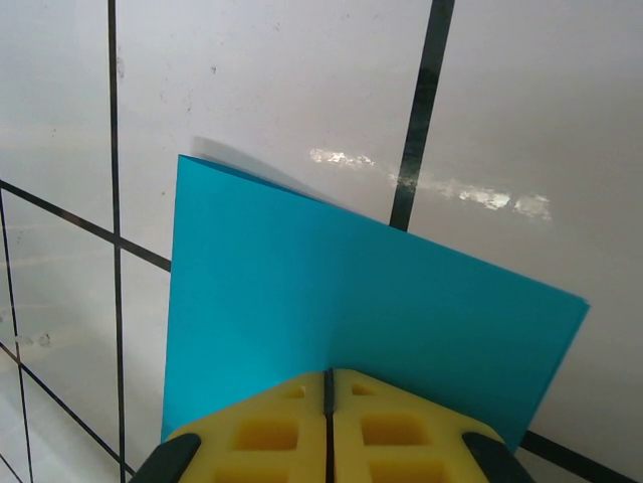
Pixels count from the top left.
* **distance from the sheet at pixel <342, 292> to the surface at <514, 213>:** 3.8 cm.
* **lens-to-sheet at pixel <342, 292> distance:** 8.6 cm.
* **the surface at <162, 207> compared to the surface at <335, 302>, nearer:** The surface at <335, 302>.
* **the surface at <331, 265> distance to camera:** 8.7 cm.
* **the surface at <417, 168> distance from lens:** 7.4 cm.
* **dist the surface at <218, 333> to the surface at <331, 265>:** 4.4 cm.
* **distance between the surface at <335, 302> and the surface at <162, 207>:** 6.5 cm.
